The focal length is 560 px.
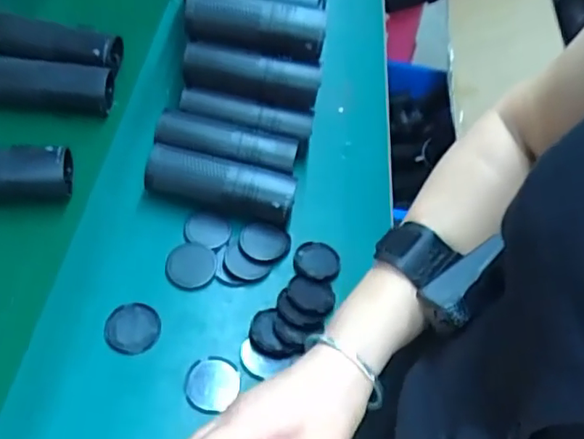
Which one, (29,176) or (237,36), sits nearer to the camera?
(29,176)

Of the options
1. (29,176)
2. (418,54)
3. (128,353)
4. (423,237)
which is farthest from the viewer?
(418,54)

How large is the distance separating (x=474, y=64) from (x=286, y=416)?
46.35 inches

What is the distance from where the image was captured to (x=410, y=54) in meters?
2.097

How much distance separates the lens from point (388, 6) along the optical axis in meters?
1.534

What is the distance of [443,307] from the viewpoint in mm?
316

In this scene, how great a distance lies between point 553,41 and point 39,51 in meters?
1.160

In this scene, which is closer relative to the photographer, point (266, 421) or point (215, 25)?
point (266, 421)

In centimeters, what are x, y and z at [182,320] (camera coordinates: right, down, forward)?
(-10.7, 9.9, 55.1)

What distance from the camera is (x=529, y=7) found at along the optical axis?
1.313m

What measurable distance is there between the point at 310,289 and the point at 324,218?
0.582 feet

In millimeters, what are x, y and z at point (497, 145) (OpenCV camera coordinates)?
(136, -50, 370)

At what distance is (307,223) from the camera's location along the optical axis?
73.0 cm

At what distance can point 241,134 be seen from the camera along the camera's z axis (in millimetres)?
646

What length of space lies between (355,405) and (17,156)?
1.503 ft

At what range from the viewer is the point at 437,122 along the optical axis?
1.482 m

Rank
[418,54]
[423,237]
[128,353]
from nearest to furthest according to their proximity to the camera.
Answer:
1. [423,237]
2. [128,353]
3. [418,54]

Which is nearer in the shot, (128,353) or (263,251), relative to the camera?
(128,353)

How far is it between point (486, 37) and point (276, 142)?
870 mm

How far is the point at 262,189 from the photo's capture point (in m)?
0.611

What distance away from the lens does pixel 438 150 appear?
4.949ft

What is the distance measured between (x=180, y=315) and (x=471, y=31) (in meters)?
1.043

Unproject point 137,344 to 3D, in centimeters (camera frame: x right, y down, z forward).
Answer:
(-14.4, 11.6, 52.6)
